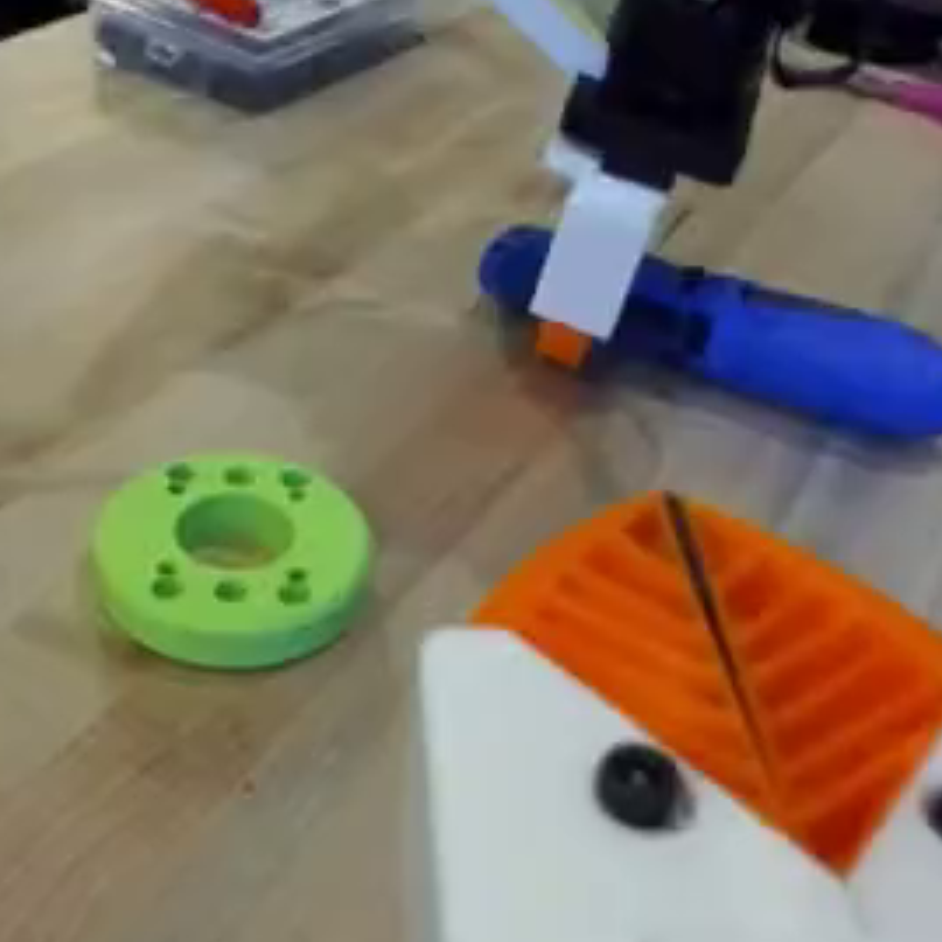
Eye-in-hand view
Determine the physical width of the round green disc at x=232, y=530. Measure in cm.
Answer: 8.6 centimeters.
